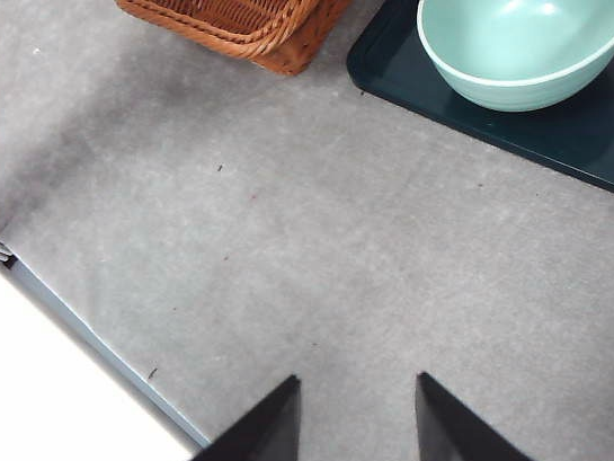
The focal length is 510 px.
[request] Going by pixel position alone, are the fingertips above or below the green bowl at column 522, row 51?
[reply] below
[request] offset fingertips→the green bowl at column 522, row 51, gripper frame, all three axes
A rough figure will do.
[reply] 4 inches to the right, 3 inches up and 10 inches forward
